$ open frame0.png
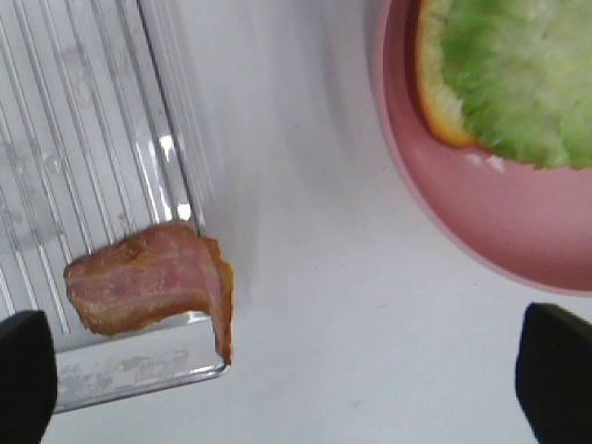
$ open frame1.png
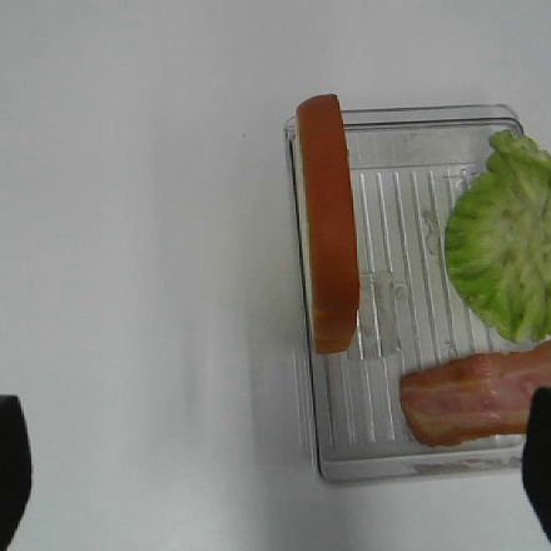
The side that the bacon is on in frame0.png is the left.
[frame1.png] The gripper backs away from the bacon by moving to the left.
